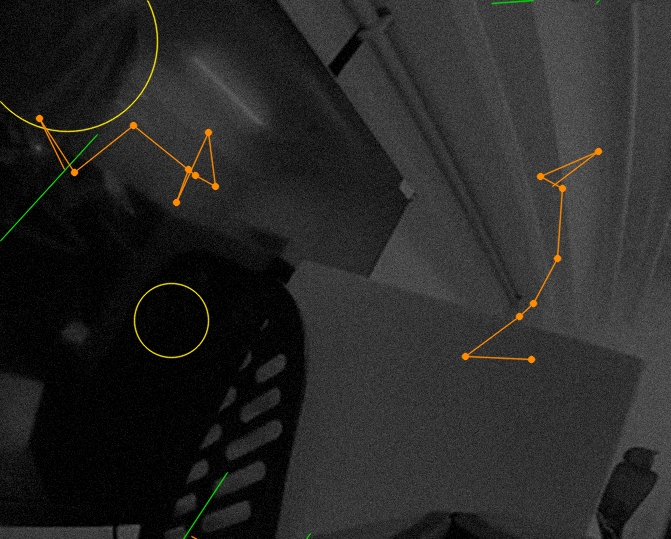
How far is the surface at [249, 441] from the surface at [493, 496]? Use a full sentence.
distance from the surface at [249, 441] to the surface at [493, 496] is roughly 0.131m
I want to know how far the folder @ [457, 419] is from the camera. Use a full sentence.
In this image, the depth of the folder @ [457, 419] is roughly 0.154m.
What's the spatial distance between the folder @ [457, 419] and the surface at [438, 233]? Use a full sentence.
A string stretched from the folder @ [457, 419] to the surface at [438, 233] would measure 1.156m.
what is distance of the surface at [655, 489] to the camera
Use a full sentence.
By my estimate, the surface at [655, 489] is 1.589m from the camera.
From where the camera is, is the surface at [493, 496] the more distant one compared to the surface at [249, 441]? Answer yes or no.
no
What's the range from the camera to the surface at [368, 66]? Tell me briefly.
Measured from the camera, the surface at [368, 66] is 0.877m away.
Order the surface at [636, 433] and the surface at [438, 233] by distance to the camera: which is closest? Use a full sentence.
Looking at the surface at [636, 433] and the surface at [438, 233], what sits nearer the lens is the surface at [438, 233].
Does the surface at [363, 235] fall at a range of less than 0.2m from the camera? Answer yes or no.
no
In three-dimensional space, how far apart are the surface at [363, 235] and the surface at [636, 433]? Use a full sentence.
From the surface at [363, 235] to the surface at [636, 433] it is 2.870m.
